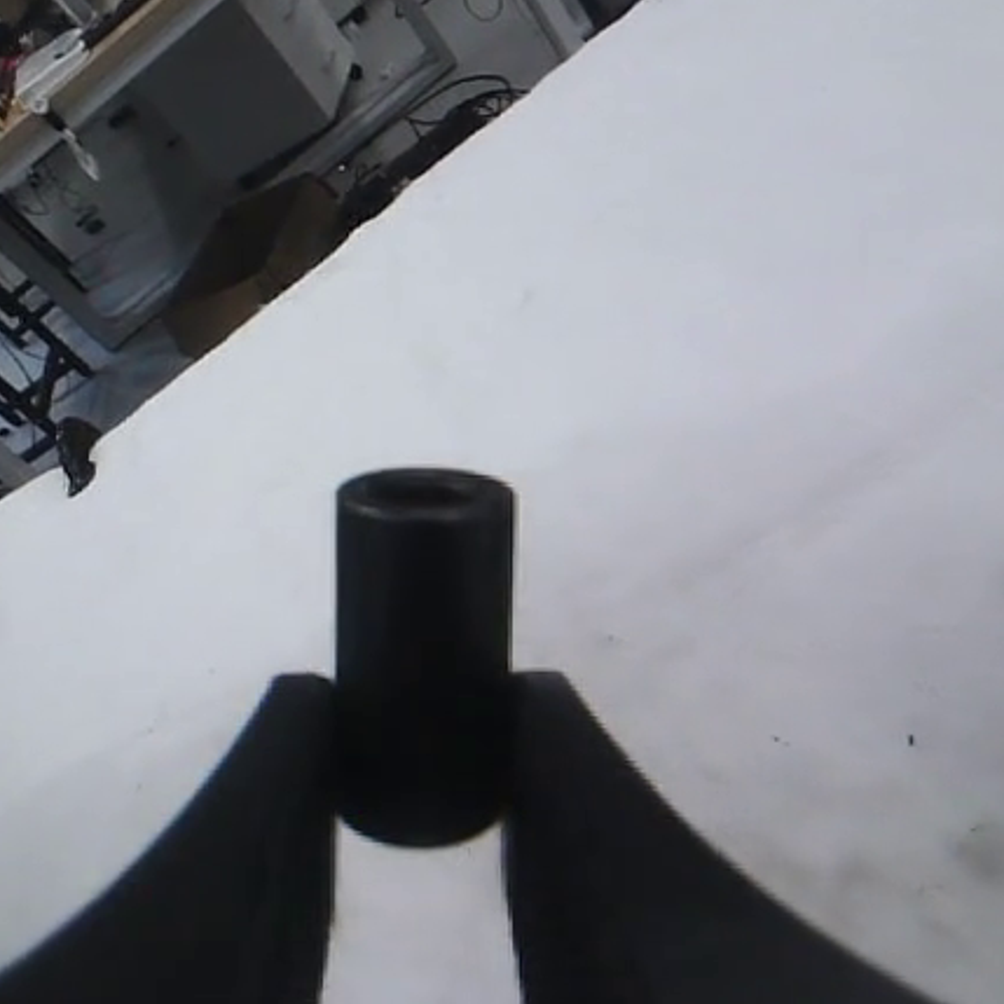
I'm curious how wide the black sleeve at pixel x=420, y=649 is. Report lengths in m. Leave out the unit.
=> 0.017
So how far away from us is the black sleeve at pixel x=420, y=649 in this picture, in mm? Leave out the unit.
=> 105
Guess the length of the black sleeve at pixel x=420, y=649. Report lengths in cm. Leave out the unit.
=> 3.6
